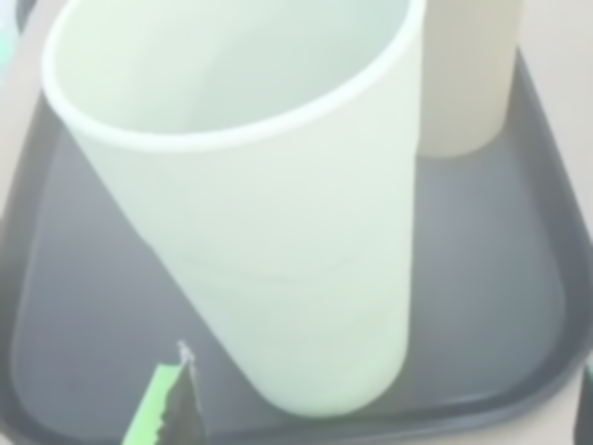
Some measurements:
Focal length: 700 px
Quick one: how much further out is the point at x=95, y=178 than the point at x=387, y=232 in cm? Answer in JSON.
{"value_cm": 18.0}
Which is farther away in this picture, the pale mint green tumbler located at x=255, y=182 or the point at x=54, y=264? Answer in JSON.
{"value": "point at x=54, y=264"}
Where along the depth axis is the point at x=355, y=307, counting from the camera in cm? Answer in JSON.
{"value_cm": 18.7}
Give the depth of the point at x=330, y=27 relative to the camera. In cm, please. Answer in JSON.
{"value_cm": 18.9}
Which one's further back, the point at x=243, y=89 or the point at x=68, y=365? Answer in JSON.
{"value": "point at x=68, y=365"}
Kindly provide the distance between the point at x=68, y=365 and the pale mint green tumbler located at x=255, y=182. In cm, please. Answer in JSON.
{"value_cm": 19.2}
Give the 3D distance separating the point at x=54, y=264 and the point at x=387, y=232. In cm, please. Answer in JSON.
{"value_cm": 20.5}
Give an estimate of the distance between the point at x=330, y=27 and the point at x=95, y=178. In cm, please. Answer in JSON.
{"value_cm": 19.9}
